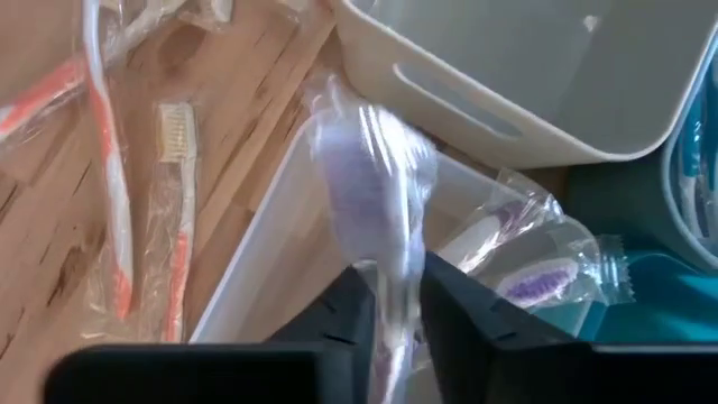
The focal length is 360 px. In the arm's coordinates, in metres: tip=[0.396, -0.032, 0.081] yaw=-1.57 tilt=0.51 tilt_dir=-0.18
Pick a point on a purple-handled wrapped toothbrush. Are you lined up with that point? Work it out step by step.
Purple-handled wrapped toothbrush: at (370, 191)
Where the gripper would land: (401, 263)
Error right in the image ≈ -0.010 m
Error up in the image ≈ 0.021 m
Image right, in the arm's axes = (cos(yaw), sin(yaw)) = (cos(-1.57), sin(-1.57)) = (0.001, -1.000)
Image up, in the arm's axes = (-sin(yaw), cos(yaw)) = (1.000, 0.001)
Move = error right × image right + error up × image up = -0.010 × (0.001, -1.000) + 0.021 × (1.000, 0.001) = (0.021, 0.010) m
Target = tip + move = (0.396, -0.032) + (0.021, 0.010) = (0.417, -0.022) m
Distance to move = √(0.021² + 0.010²) = 0.023 m
Lined up (within 0.02 m)? 0.023 ≥ 0.02, so no
